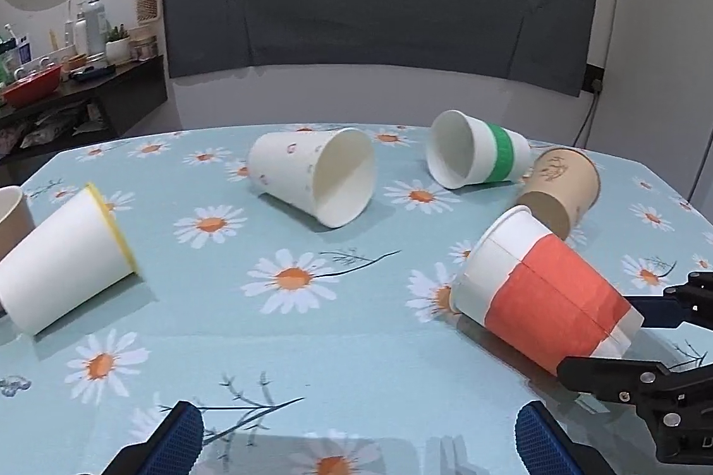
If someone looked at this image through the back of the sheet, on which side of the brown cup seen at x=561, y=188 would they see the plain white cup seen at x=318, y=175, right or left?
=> Right.
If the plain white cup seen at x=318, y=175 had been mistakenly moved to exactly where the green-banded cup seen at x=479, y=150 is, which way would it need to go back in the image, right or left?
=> Left.
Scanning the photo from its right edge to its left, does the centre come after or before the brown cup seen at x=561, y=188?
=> After.
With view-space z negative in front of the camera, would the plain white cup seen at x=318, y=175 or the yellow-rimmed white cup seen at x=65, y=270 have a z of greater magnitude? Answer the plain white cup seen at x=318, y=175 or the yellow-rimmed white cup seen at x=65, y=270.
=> The plain white cup.
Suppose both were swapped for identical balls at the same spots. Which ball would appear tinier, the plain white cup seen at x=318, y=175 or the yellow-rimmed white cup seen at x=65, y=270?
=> The plain white cup.
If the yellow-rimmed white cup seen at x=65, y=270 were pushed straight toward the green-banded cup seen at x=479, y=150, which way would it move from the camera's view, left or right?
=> Right.
